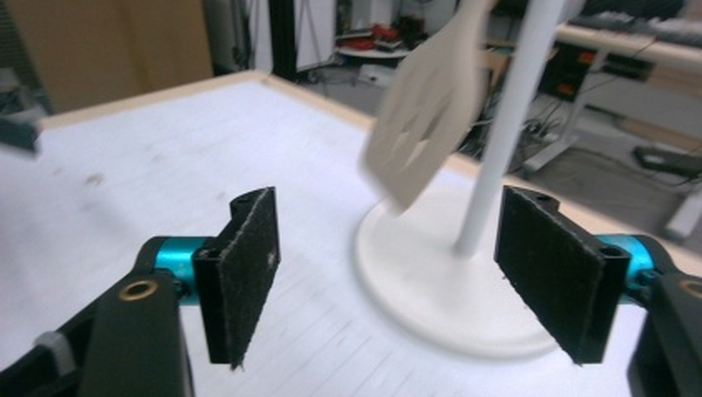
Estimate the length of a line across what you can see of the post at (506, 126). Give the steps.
True size ≈ 2.1 cm
Edges: (492, 122), (520, 131)
Apparent size = √((520 − 492)² + (131 − 122)²) = 29 px
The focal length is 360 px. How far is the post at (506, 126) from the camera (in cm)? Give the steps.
Distance from the camera = focal length × true size / apparent size = 360 × 2.1 / 29 = 26.1 cm
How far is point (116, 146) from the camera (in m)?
0.486
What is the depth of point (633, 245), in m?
0.075
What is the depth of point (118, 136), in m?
0.508
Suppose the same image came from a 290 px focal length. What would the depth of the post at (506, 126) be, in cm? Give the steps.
Distance from the camera = focal length × true size / apparent size = 290 × 2.1 / 29 = 21.0 cm
